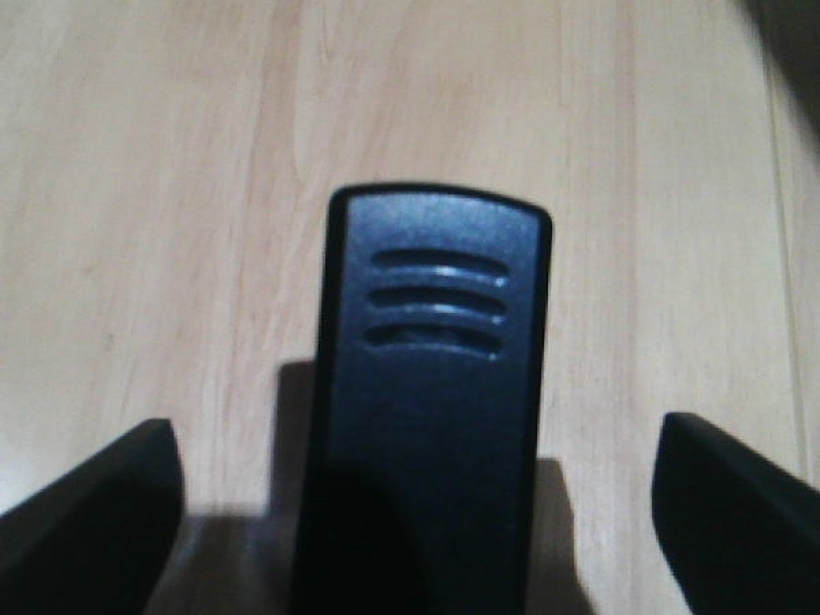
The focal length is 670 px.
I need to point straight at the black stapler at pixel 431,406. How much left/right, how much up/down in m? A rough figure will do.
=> right: 0.00, up: 0.03
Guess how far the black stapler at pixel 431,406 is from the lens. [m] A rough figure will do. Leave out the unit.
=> 0.09
